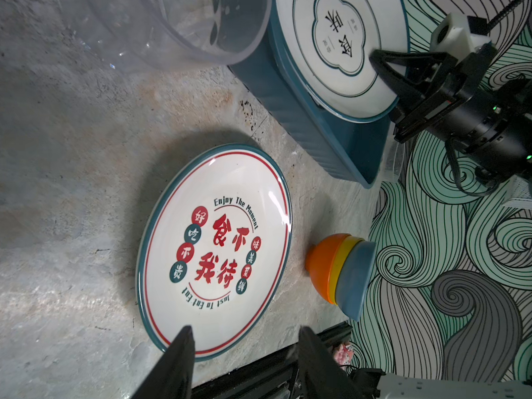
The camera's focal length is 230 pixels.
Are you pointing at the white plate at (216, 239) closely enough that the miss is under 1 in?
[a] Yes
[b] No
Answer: b
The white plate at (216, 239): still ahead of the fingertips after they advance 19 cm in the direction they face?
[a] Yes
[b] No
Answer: b
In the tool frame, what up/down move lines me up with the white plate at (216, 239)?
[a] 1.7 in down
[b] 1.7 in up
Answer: a
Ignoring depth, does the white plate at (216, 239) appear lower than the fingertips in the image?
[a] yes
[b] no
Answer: b
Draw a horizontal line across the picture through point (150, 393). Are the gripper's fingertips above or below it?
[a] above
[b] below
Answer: a
